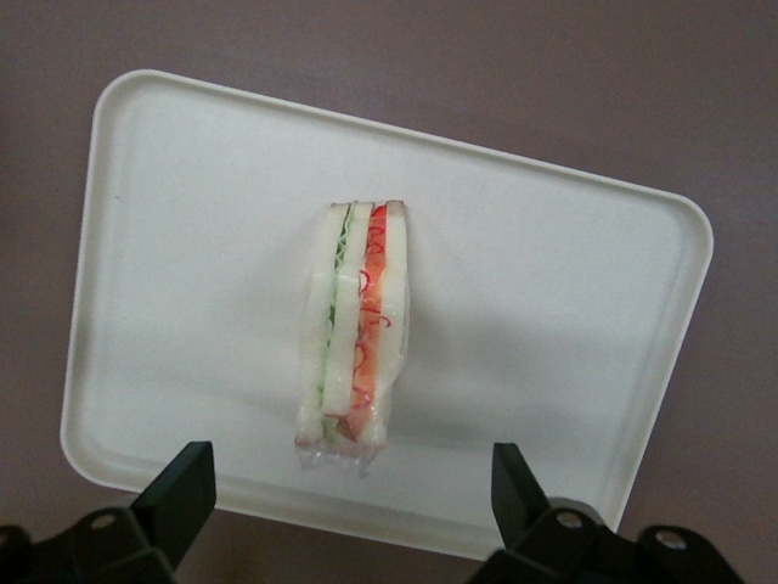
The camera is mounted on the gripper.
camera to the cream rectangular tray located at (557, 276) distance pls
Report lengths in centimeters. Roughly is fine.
30 cm

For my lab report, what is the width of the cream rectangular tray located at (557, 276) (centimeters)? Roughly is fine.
27 cm

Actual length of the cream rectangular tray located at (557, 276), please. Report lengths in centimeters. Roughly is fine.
39 cm

